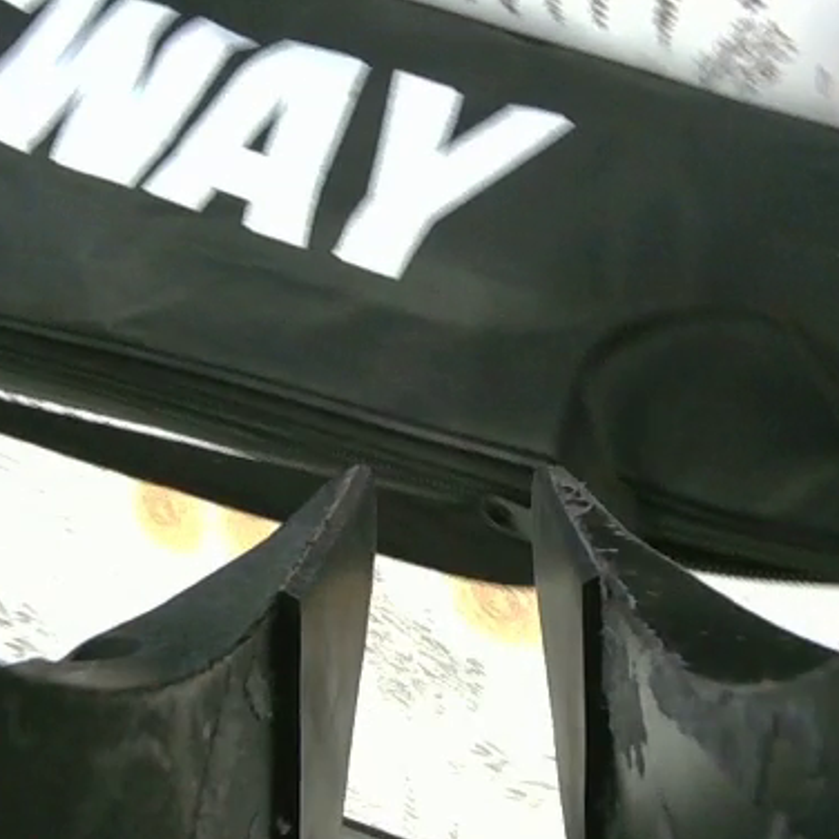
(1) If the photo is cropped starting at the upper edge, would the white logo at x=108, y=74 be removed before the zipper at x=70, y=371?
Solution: Yes
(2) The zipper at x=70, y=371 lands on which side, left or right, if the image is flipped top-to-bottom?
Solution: Left
